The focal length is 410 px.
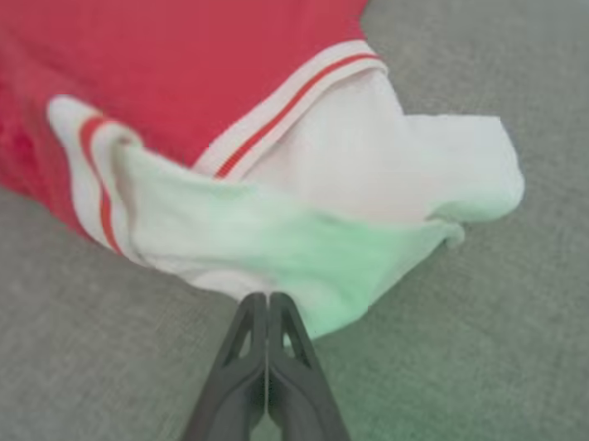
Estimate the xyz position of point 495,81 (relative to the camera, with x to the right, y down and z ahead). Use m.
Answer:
(0.094, -0.065, 0.205)

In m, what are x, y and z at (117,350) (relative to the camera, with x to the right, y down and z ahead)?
(-0.059, 0.043, 0.129)

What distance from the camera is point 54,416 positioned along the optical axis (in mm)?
118

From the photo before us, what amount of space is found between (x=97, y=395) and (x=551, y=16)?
29.2 cm

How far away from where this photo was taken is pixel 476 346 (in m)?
0.140

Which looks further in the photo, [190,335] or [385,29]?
[385,29]

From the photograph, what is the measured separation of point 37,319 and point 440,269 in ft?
0.471

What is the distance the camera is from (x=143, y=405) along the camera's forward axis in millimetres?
122

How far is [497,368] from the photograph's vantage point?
0.450ft

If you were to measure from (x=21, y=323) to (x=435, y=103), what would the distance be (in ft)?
0.618

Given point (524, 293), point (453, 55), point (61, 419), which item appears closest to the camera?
point (61, 419)

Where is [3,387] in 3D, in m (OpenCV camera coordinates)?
(-0.095, 0.054, 0.120)

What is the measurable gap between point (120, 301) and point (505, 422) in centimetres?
13.4

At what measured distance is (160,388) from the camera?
0.125 meters

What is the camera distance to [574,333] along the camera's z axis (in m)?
0.146

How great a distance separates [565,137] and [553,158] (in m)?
0.015

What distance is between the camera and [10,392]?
0.394 feet

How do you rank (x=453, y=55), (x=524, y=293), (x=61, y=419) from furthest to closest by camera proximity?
(x=453, y=55), (x=524, y=293), (x=61, y=419)

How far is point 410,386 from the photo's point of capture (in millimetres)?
132

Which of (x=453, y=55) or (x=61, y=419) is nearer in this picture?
(x=61, y=419)

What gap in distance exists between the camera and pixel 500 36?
8.90 inches

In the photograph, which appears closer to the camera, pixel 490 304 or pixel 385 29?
pixel 490 304

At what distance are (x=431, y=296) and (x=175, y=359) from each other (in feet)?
0.300
